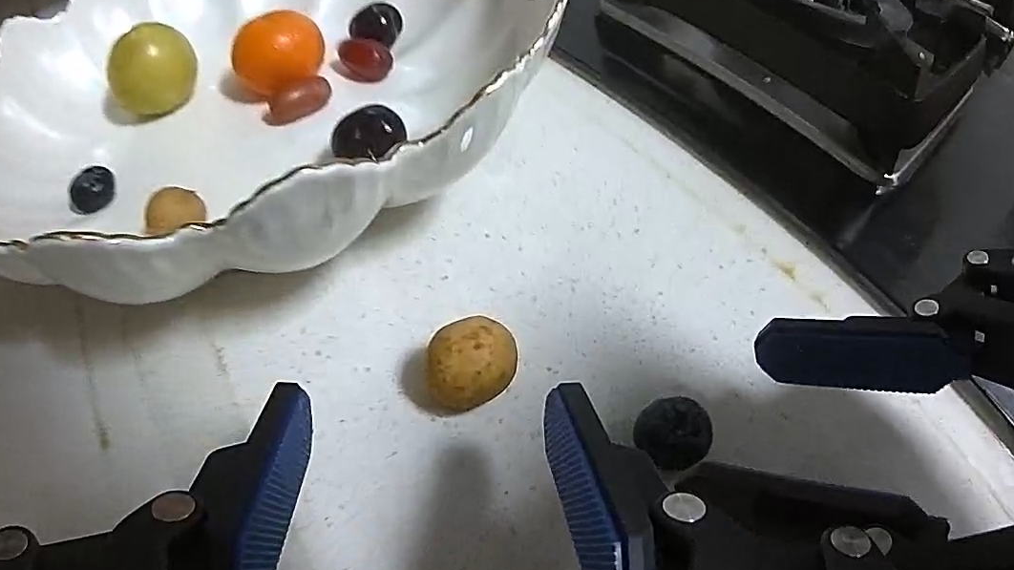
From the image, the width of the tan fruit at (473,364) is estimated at 1.1 inches.
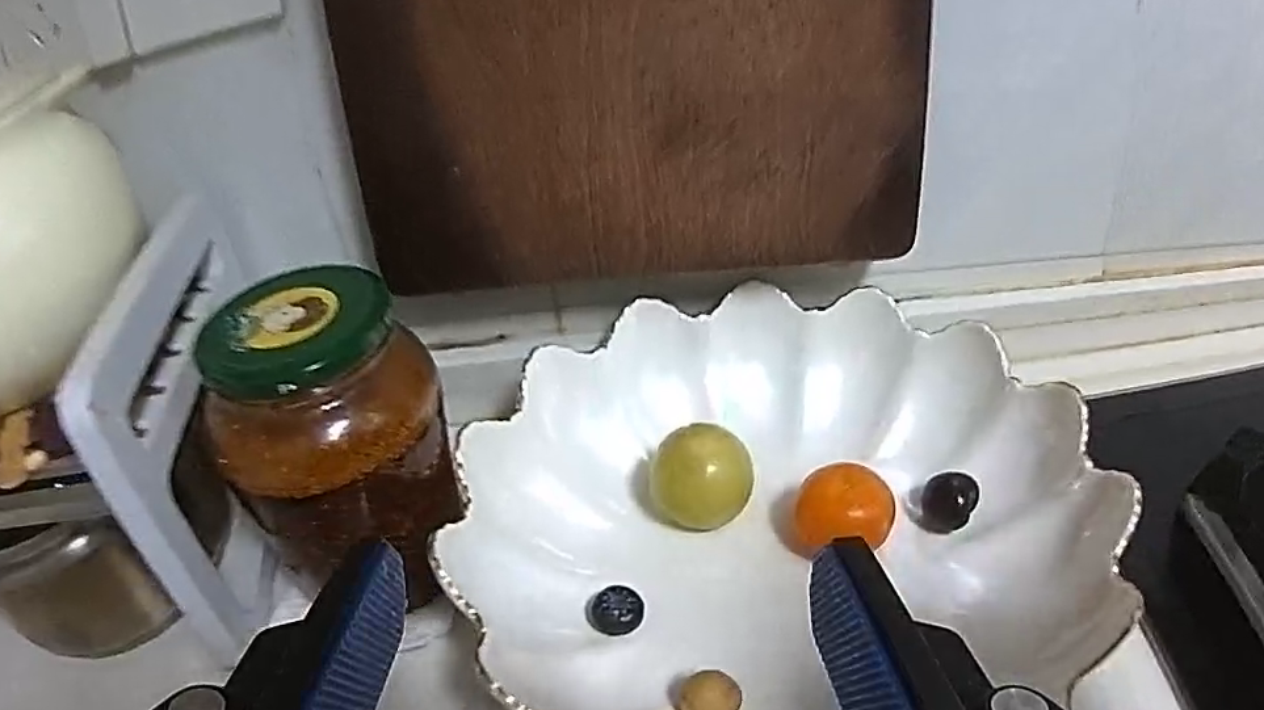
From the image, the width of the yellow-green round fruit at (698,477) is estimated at 2.0 inches.
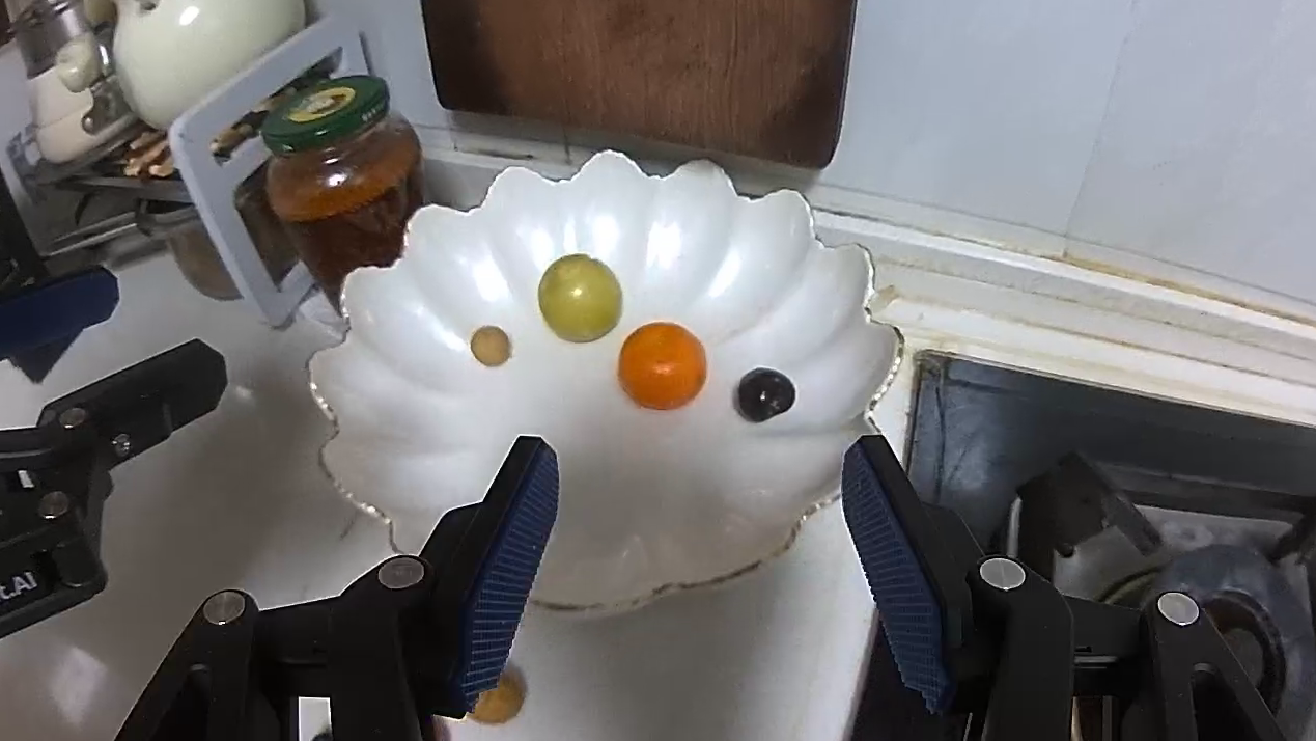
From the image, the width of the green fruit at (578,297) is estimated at 1.9 inches.
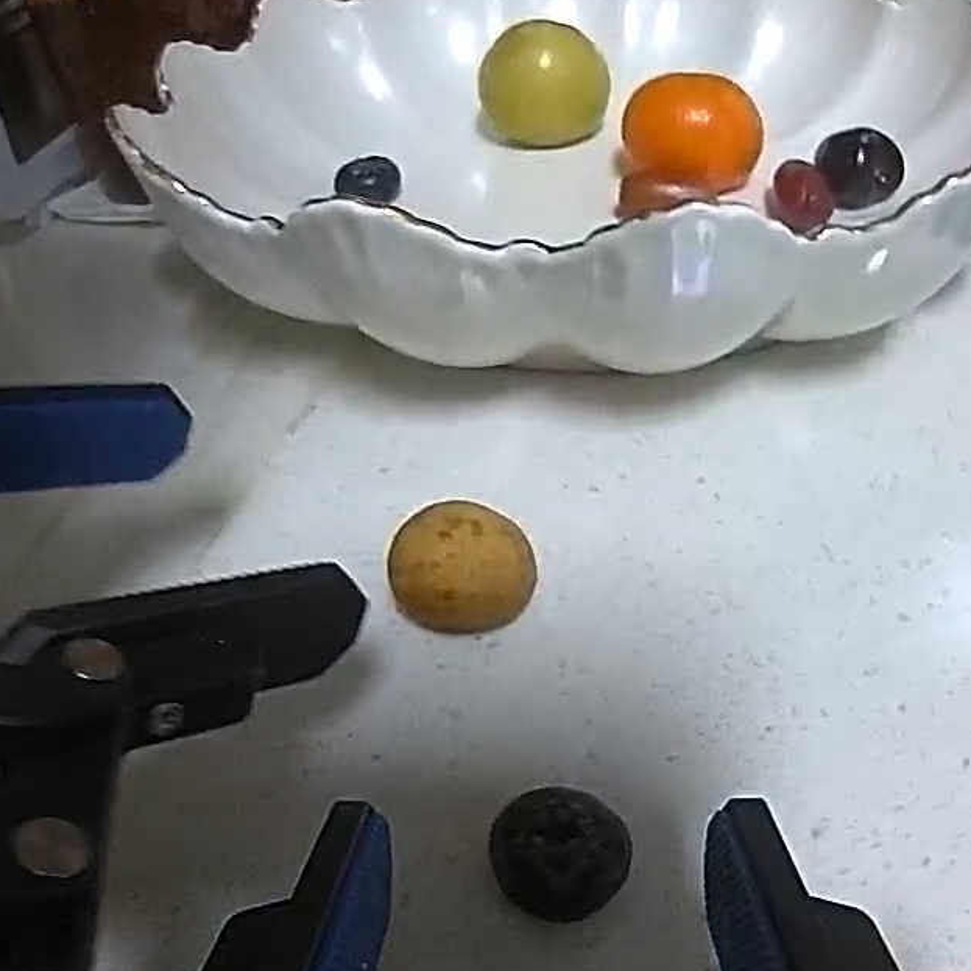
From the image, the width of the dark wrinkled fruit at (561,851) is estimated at 0.9 inches.
